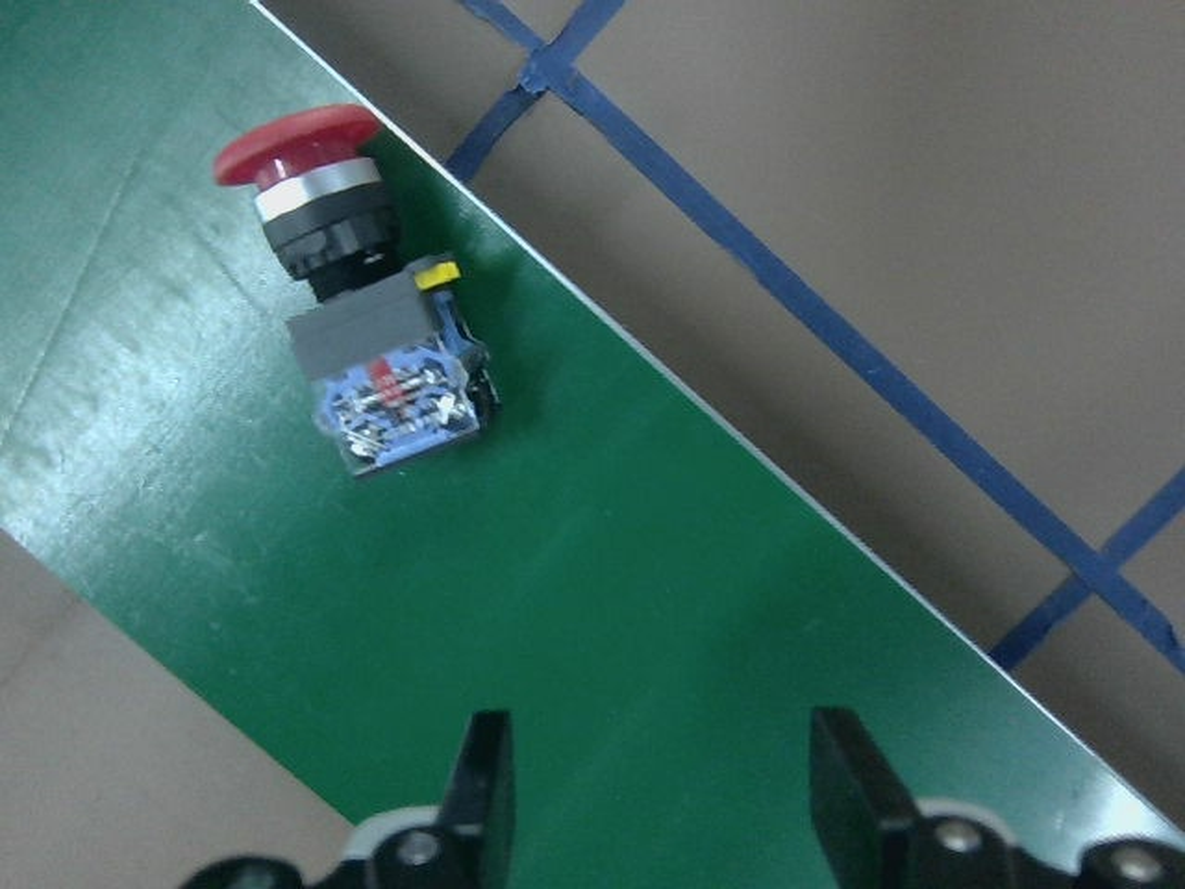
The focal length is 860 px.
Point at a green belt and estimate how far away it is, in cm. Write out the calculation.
Pixel: (611, 593)
Edges: (285, 764), (648, 359)
Apparent size = √((648 − 285)² + (764 − 359)²) = 544 px
Physical size ≈ 14.6 cm
Depth = focal length × physical size ÷ apparent size = 860 × 14.6 ÷ 544 = 23.1 cm
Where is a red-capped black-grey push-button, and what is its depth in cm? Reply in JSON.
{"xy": [373, 326], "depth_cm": 19.6}
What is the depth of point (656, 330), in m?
0.283
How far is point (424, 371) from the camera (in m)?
0.201
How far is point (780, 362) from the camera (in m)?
0.282
